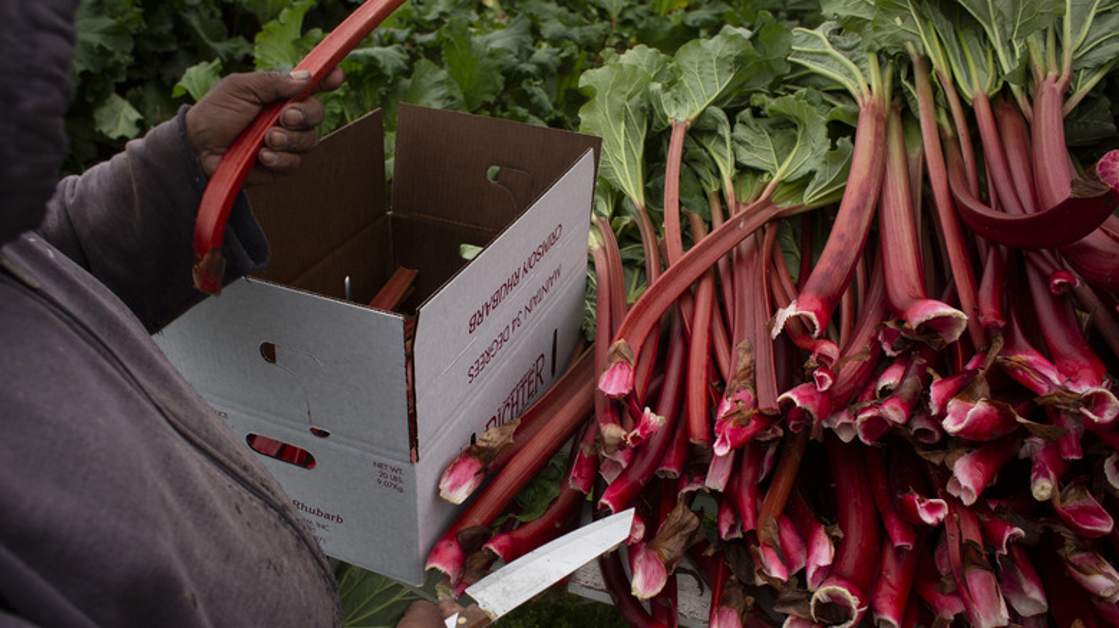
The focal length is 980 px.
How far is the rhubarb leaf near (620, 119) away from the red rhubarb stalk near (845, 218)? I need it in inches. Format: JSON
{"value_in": 13.4}
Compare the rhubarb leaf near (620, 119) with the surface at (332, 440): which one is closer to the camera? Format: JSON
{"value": "surface at (332, 440)"}
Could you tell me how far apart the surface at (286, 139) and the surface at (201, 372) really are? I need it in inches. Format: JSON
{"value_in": 9.3}
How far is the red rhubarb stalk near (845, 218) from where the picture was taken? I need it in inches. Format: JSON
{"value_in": 36.1}
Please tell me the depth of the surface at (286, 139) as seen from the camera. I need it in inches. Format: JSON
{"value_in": 29.7}
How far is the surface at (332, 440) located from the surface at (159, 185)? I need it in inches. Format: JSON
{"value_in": 9.7}
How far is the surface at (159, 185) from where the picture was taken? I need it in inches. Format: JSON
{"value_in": 29.0}
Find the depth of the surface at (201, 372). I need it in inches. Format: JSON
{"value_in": 33.9}
